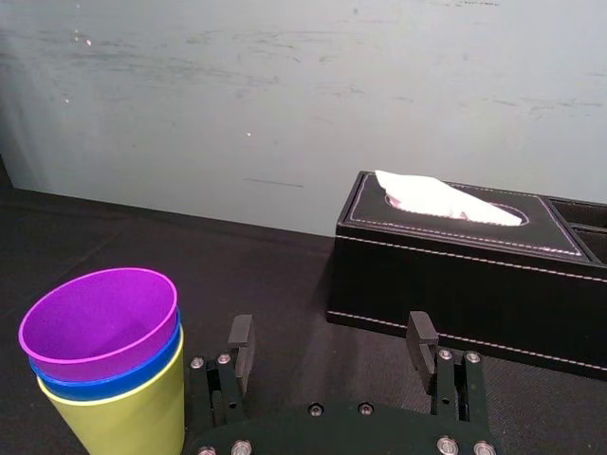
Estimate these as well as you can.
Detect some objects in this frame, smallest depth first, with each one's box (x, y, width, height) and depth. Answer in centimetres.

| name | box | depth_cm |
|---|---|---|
| blue cup | [30, 310, 150, 91] | 14.9 |
| yellow cup | [38, 327, 147, 128] | 16.9 |
| purple cup | [19, 268, 158, 114] | 19.7 |
| black leather tissue box | [327, 173, 280, 206] | 25.6 |
| white tissue | [376, 171, 146, 55] | 30.3 |

